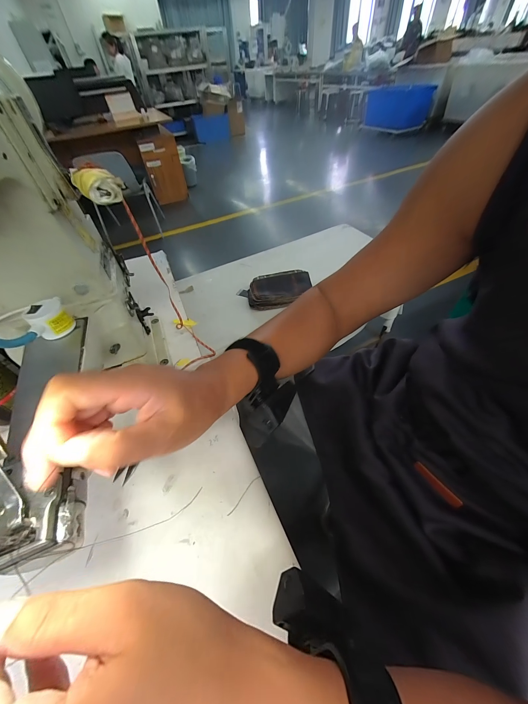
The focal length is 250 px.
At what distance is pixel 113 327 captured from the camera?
340 millimetres

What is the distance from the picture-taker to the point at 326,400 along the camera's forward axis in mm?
505

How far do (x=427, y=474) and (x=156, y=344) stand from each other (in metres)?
0.493

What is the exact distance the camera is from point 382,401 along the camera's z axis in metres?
0.442

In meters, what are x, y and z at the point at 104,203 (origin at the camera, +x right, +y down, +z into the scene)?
(-0.170, -0.159, 0.272)

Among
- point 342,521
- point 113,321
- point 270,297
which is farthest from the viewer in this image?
point 270,297

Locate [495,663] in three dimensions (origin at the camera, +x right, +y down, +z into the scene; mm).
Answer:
(245, 329, 268)

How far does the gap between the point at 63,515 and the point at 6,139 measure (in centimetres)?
30.6

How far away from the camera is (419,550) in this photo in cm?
35.3

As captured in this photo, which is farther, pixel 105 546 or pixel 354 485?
pixel 354 485

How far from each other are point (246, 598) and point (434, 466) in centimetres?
30.1

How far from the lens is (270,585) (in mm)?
242

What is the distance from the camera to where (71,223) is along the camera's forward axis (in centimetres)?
30.7

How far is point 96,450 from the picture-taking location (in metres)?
0.151

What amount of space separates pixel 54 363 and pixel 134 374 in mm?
160

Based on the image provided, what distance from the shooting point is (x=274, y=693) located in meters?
0.118

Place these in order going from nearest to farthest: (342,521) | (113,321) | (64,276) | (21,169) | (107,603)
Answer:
(107,603) < (21,169) < (64,276) < (113,321) < (342,521)

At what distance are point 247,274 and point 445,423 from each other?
0.875 meters

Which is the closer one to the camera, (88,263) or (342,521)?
(88,263)

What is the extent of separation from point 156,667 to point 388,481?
37.3 centimetres

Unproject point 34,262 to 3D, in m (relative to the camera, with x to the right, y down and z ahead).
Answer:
(-0.251, -0.097, 0.278)

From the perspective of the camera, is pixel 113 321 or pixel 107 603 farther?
pixel 113 321

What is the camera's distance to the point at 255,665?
0.123 meters
